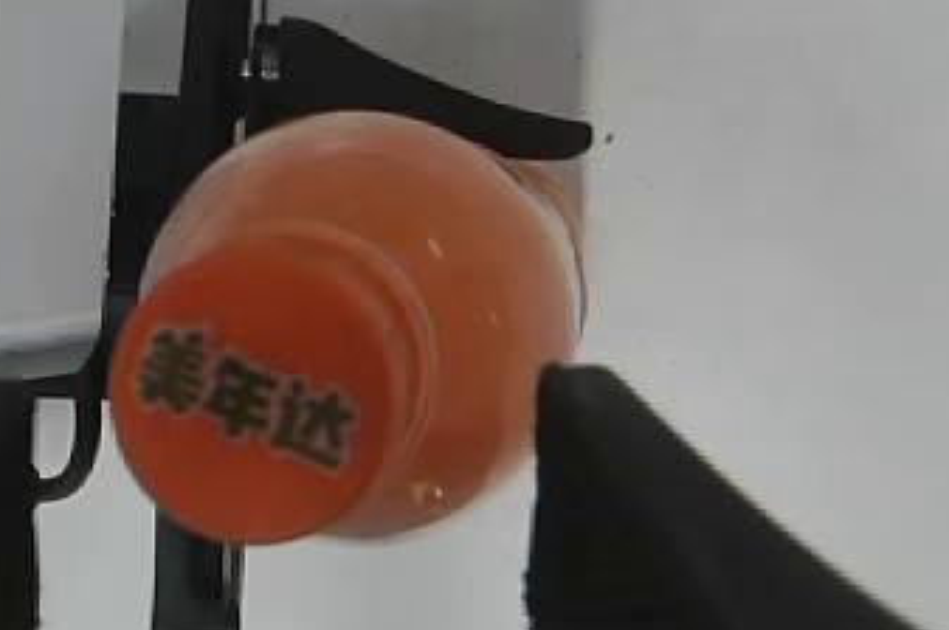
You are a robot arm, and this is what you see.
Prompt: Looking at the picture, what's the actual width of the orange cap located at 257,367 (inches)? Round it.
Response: 1 in.

